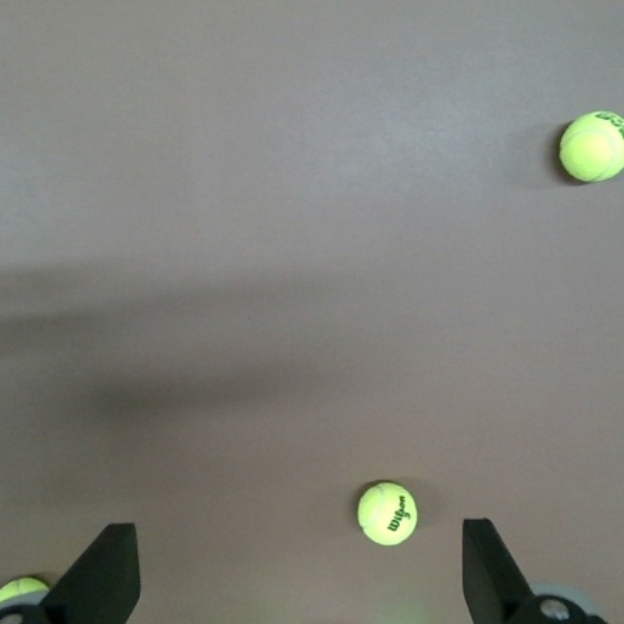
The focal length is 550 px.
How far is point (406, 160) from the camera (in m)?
0.578
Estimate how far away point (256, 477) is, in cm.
66.7
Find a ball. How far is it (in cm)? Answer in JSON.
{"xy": [596, 143], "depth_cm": 52.0}
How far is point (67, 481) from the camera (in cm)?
67.0
